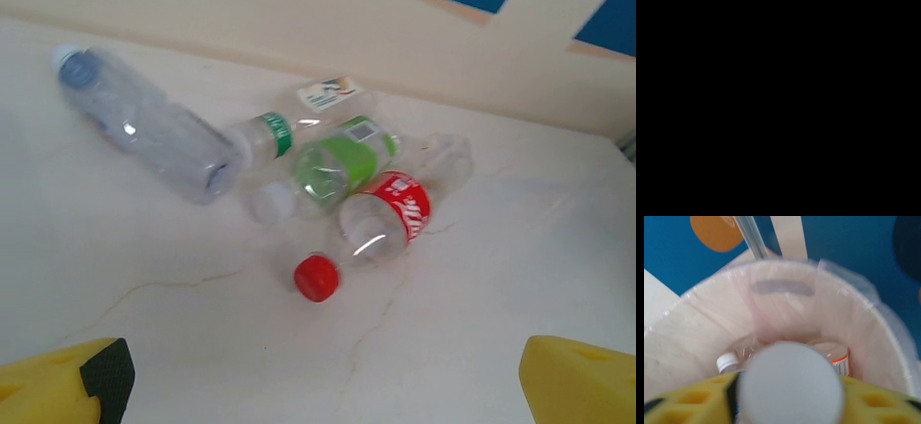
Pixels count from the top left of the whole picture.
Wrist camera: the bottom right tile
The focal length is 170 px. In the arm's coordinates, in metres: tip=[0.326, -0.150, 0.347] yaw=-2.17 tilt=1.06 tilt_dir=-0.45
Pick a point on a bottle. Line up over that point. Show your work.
Bottle: pixel (790, 380)
Spot straight below the gripper: (783, 380)
Offset right in the picture ≈ 0.011 m
Offset up in the picture ≈ -0.007 m
Picture right, in the arm's axes = (cos(yaw), sin(yaw)) = (cos(-2.17), sin(-2.17)) = (-0.564, -0.826)
Picture up, in the arm's axes = (-sin(yaw), cos(yaw)) = (0.826, -0.564)
Move = offset right * picture right + offset up * picture up = 0.011 * (-0.564, -0.826) + (-0.007) * (0.826, -0.564) = (-0.012, -0.005) m
Target = tip + move = (0.326, -0.150) + (-0.012, -0.005) = (0.314, -0.155) m
Distance to move = sqrt((-0.012)^2 + (-0.005)^2) = 0.013 m
Lined up before moving (within 0.02 m)? 0.013 < 0.02, so yes
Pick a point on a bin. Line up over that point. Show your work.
Bin: pixel (782, 315)
Spot straight below the gripper: (783, 380)
Offset right in the picture ≈ -0.036 m
Offset up in the picture ≈ 0.134 m
Picture right, in the arm's axes = (cos(yaw), sin(yaw)) = (cos(-2.17), sin(-2.17)) = (-0.564, -0.826)
Picture up, in the arm's axes = (-sin(yaw), cos(yaw)) = (0.826, -0.564)
Move = offset right * picture right + offset up * picture up = -0.036 * (-0.564, -0.826) + 0.134 * (0.826, -0.564) = (0.131, -0.046) m
Target = tip + move = (0.326, -0.150) + (0.131, -0.046) = (0.457, -0.196) m
Distance to move = sqrt(0.131^2 + (-0.046)^2) = 0.139 m
Lined up before moving (within 0.02 m)? 0.139 >= 0.02, so no
